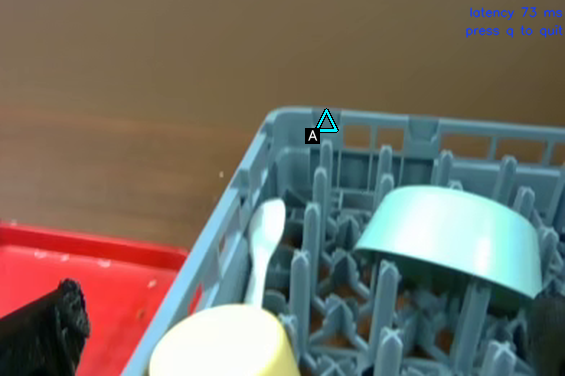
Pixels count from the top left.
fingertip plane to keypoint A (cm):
35.6
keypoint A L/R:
right
